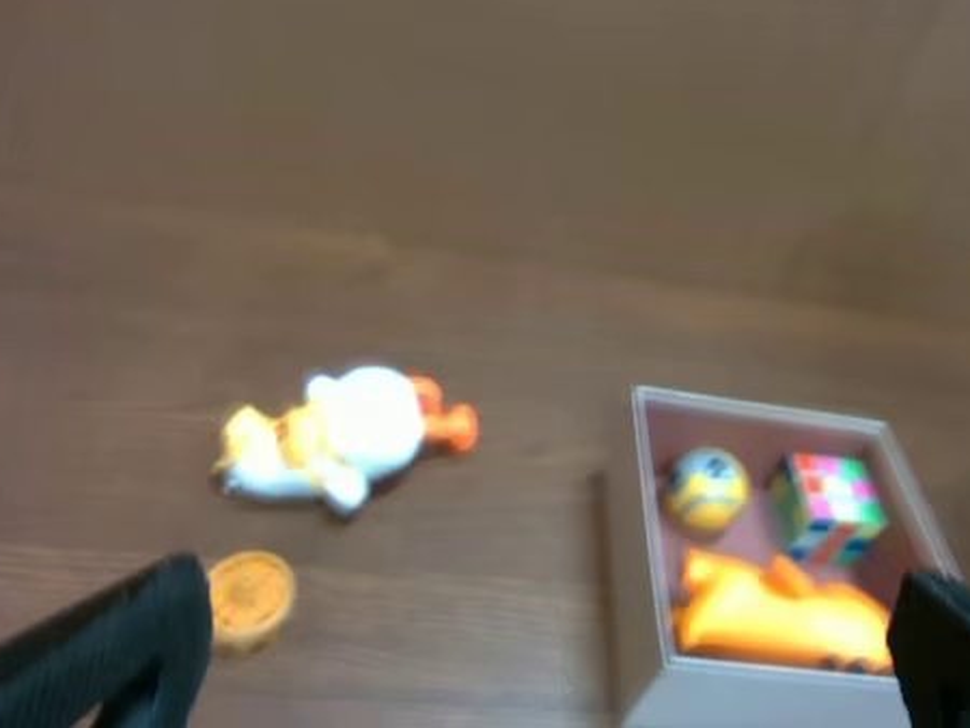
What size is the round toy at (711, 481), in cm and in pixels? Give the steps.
Real size ≈ 6.0 cm
Edge pixels: (681, 522), (732, 454)
Apparent size = √((732 - 681)² + (522 - 454)²) = 85 px
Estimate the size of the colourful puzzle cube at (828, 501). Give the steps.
Real size ≈ 8.0 cm
Edge pixels: (818, 455), (843, 562)
Apparent size = √((843 - 818)² + (562 - 455)²) = 110 px
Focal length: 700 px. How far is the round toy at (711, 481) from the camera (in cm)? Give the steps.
Depth = focal length · real size / apparent size = 700 · 6.0 / 85 = 49.4 cm
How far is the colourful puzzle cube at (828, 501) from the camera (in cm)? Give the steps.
Depth = focal length · real size / apparent size = 700 · 8.0 / 110 = 50.9 cm
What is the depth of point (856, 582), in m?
0.52
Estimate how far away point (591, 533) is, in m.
0.50
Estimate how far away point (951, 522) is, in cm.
58.1
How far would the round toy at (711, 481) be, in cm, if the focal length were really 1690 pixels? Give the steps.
Depth = focal length · real size / apparent size = 1690 · 6.0 / 85 = 119.3 cm
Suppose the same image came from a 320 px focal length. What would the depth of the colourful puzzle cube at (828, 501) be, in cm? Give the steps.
Depth = focal length · real size / apparent size = 320 · 8.0 / 110 = 23.3 cm
